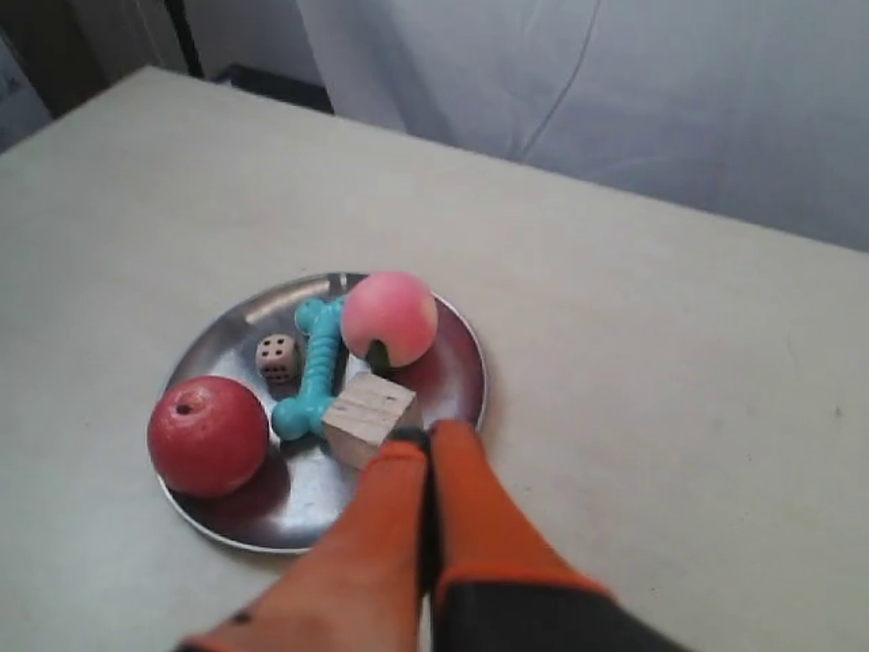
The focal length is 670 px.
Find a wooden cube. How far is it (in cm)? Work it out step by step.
Pixel: (372, 406)
Endpoints: (329, 443), (405, 388)
Size in the image = sqrt((405 - 329)^2 + (443 - 388)^2) = 94 px
True size: about 6.7 cm
Depth = focal length * true size / size in the image = 670 * 6.7 / 94 = 47.8 cm
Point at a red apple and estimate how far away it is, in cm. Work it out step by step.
Pixel: (209, 421)
Endpoints: (208, 376), (208, 496)
Size in the image = 496 - 376 = 120 px
True size: about 8.1 cm
Depth = focal length * true size / size in the image = 670 * 8.1 / 120 = 45.2 cm
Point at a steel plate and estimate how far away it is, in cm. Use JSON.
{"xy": [300, 489], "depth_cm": 48.0}
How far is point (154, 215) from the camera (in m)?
0.767
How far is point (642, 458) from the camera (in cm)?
47.8
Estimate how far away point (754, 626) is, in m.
0.393
